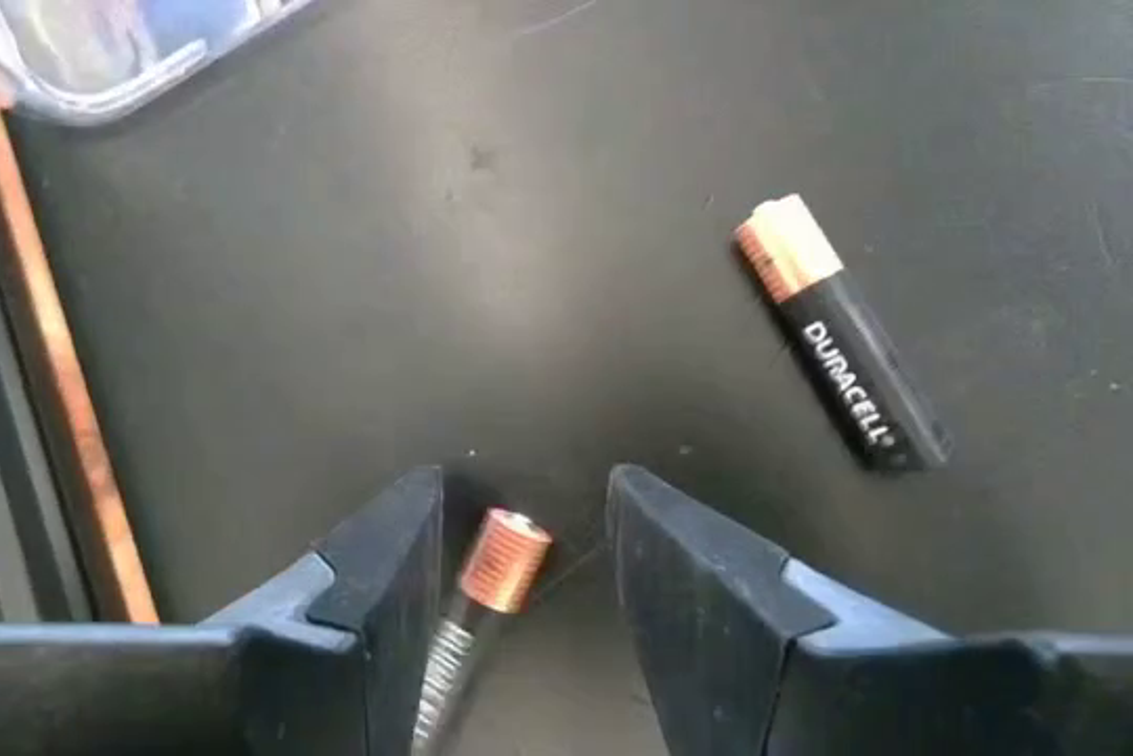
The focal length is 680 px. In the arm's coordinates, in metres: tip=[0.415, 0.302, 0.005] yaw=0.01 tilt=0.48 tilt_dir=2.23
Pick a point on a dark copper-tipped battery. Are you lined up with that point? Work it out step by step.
Dark copper-tipped battery: at (888, 423)
Spot straight below the gripper: (530, 503)
Error right in the image ≈ 0.052 m
Error up in the image ≈ 0.012 m
Image right, in the arm's axes = (cos(yaw), sin(yaw)) = (cos(0.01), sin(0.01)) = (1.000, 0.010)
Image up, in the arm's axes = (-sin(yaw), cos(yaw)) = (-0.010, 1.000)
Move = error right × image right + error up × image up = 0.052 × (1.000, 0.010) + 0.012 × (-0.010, 1.000) = (0.052, 0.013) m
Target = tip + move = (0.415, 0.302) + (0.052, 0.013) = (0.467, 0.315) m
Length of the move = √(0.052² + 0.013²) = 0.054 m
Lined up (within 0.02 m)? 0.054 ≥ 0.02, so no
